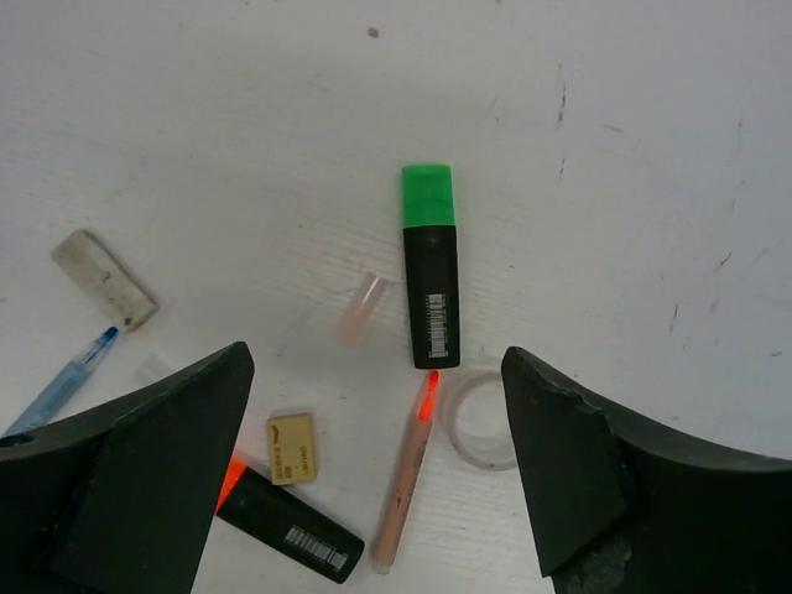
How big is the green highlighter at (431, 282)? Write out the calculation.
Actual size ≈ 10.4 cm
Edges: (426, 165), (436, 367)
Apparent size = √((436 − 426)² + (367 − 165)²) = 202 px
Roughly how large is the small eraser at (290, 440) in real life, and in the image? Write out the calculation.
Actual size ≈ 3.3 cm
Edges: (288, 416), (295, 482)
Apparent size = √((295 − 288)² + (482 − 416)²) = 66 px
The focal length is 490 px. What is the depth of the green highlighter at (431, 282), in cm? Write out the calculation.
Depth = focal length × actual size ÷ apparent size = 490 × 10.4 ÷ 202 = 25.2 cm
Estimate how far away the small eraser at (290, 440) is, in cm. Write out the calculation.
Depth = focal length × actual size ÷ apparent size = 490 × 3.3 ÷ 66 = 24.5 cm
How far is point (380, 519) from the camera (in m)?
0.25
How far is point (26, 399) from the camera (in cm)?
24.4
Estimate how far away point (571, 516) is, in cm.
9.7
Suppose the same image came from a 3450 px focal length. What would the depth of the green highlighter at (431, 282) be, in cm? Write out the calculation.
Depth = focal length × actual size ÷ apparent size = 3450 × 10.4 ÷ 202 = 177.6 cm
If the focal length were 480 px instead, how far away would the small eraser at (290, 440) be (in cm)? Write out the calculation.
Depth = focal length × actual size ÷ apparent size = 480 × 3.3 ÷ 66 = 24.0 cm
